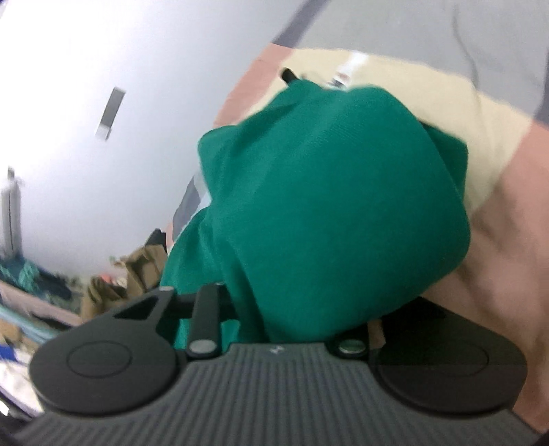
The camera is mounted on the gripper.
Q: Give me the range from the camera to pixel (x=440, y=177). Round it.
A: roughly 6cm
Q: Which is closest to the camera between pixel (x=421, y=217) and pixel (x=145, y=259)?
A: pixel (x=421, y=217)
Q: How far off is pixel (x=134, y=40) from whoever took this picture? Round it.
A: roughly 106cm
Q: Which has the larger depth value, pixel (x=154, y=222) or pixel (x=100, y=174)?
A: pixel (x=154, y=222)
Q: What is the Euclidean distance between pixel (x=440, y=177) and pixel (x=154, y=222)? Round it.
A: roughly 192cm
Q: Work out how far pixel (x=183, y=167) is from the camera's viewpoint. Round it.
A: roughly 159cm
